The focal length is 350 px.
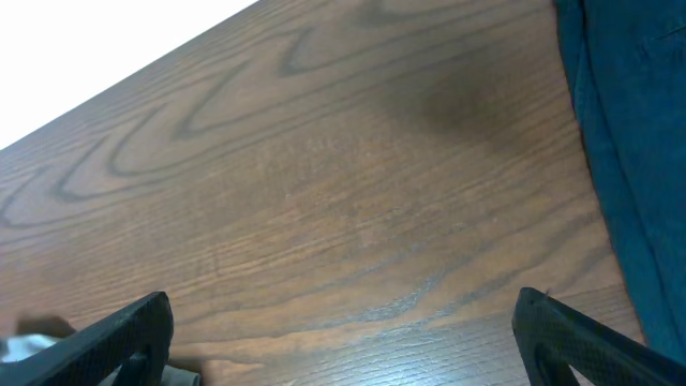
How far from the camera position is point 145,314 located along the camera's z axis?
3.39 inches

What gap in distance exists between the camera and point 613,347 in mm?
62

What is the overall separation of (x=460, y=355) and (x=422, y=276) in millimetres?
58

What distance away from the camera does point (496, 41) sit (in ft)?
0.881

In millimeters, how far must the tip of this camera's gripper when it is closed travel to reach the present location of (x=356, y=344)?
191

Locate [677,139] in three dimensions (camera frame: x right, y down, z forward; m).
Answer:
(0.208, -0.032, 0.213)

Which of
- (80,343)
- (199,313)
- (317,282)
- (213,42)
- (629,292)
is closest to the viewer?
(80,343)

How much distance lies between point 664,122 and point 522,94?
8.4 centimetres

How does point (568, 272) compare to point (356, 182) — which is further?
point (356, 182)

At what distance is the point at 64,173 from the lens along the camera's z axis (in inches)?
16.92

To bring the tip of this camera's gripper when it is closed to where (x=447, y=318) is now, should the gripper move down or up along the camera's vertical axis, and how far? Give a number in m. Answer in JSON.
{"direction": "down", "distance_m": 0.056}

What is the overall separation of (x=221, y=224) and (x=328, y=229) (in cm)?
11.1

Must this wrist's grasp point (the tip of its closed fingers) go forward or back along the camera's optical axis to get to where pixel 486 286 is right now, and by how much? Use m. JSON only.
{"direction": "forward", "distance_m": 0.147}

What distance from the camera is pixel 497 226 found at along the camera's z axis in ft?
0.805

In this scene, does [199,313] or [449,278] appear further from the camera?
[199,313]

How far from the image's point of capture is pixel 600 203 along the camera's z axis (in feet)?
0.739

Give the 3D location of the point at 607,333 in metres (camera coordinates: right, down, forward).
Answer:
(0.053, 0.028, 0.069)

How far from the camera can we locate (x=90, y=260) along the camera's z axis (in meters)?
0.387

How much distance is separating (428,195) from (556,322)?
0.195m

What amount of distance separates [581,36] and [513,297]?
0.190 m

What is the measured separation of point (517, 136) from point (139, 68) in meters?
0.404

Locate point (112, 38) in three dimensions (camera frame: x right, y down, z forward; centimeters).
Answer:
(-23.1, -15.6, 35.0)

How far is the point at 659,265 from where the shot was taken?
0.206m

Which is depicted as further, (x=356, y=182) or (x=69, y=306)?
(x=69, y=306)

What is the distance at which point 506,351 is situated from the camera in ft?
0.754

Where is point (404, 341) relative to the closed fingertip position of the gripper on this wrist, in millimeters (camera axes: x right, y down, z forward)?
(48, 75, 159)

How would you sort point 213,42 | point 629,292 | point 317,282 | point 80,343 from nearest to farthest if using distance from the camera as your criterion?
point 80,343
point 629,292
point 317,282
point 213,42
